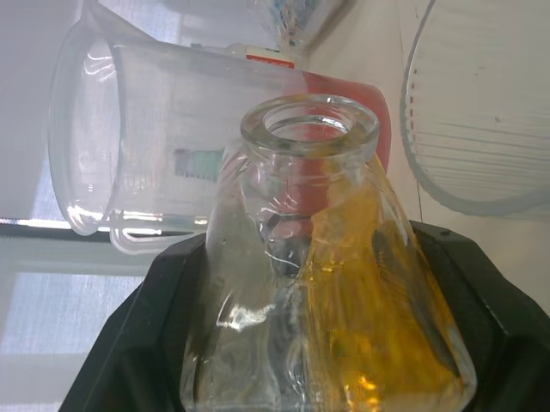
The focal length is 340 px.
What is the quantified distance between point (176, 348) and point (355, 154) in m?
0.059

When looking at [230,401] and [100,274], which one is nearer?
[230,401]

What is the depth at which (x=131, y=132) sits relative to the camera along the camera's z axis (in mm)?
249

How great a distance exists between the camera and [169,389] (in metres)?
0.062

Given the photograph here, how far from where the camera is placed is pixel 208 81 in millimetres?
276

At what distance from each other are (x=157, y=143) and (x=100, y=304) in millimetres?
488

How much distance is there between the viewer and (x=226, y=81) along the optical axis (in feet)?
0.920

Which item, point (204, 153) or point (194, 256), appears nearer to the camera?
point (194, 256)

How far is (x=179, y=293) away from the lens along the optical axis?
6.8 centimetres

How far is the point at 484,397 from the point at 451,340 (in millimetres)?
11

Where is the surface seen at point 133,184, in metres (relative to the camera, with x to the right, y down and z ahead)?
(-0.108, -0.016, 0.258)

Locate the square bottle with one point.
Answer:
(327, 284)

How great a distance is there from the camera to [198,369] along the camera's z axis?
6.5 centimetres

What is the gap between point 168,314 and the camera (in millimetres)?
63

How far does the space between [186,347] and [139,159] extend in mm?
214

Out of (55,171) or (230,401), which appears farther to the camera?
(55,171)

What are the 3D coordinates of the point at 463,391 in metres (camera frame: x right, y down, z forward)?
(0.035, 0.034, 0.062)

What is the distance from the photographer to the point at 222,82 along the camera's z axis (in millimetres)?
278
